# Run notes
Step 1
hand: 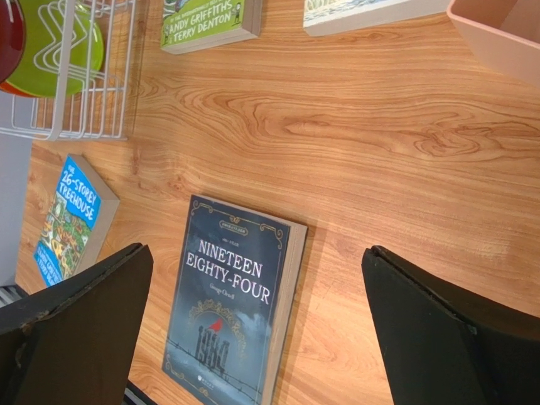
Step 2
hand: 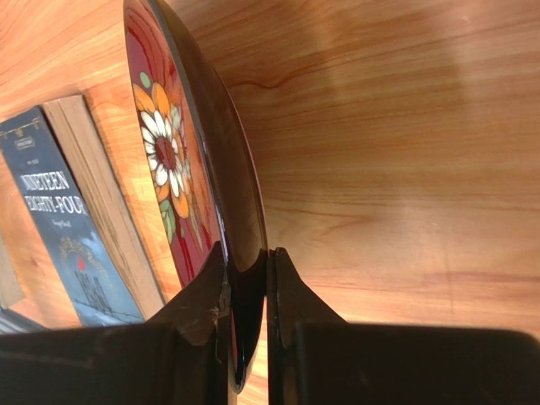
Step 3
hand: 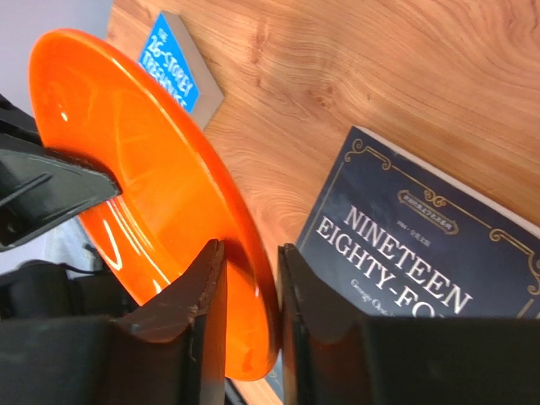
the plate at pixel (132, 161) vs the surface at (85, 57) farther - the plate at pixel (132, 161)
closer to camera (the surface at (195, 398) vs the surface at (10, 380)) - the surface at (10, 380)
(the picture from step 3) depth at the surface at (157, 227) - 195mm
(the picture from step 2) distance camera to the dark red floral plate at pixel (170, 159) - 190mm
